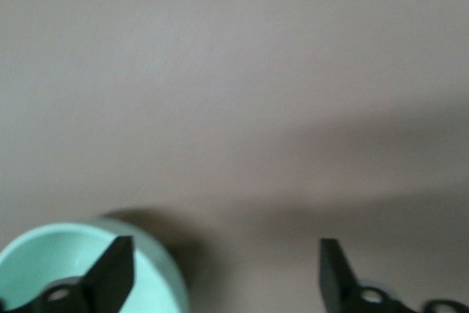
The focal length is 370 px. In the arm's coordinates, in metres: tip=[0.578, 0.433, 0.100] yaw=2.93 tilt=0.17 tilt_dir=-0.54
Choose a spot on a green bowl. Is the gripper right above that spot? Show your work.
Green bowl: at (53, 252)
Where the gripper would land: (258, 194)
Error right in the image ≈ -0.141 m
Error up in the image ≈ -0.039 m
Image right, in the arm's axes = (cos(yaw), sin(yaw)) = (cos(2.93), sin(2.93)) = (-0.978, 0.210)
Image up, in the arm's axes = (-sin(yaw), cos(yaw)) = (-0.210, -0.978)
Move = error right × image right + error up × image up = -0.141 × (-0.978, 0.210) + (-0.039) × (-0.210, -0.978) = (0.146, 0.009) m
Goal = tip + move = (0.578, 0.433) + (0.146, 0.009) = (0.724, 0.442) m
Distance to move = √(0.146² + 0.009²) = 0.146 m
Lined up (within 0.02 m)? 0.146 ≥ 0.02, so no
